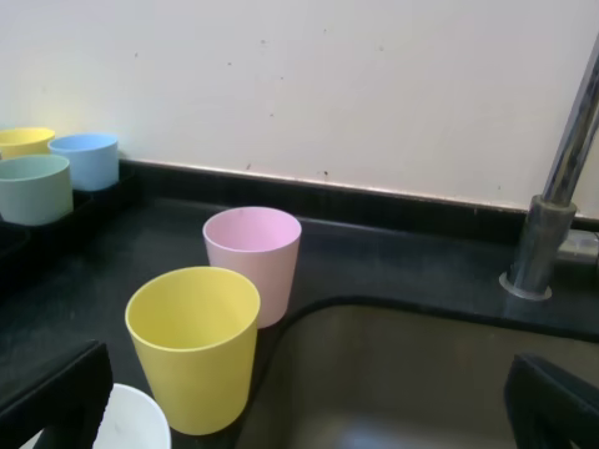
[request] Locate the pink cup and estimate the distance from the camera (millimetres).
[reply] (253, 263), 300 millimetres
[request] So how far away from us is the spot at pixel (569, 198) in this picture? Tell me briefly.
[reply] Roughly 336 millimetres from the viewpoint.
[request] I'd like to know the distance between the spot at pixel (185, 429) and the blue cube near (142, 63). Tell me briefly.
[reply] There isn't a blue cube in this view.
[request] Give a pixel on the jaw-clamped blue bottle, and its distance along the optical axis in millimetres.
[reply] This photo doesn't show any jaw-clamped blue bottle.
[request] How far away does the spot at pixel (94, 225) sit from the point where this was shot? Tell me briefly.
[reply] Estimated at 457 millimetres.
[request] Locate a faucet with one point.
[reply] (570, 164)
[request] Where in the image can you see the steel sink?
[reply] (414, 376)
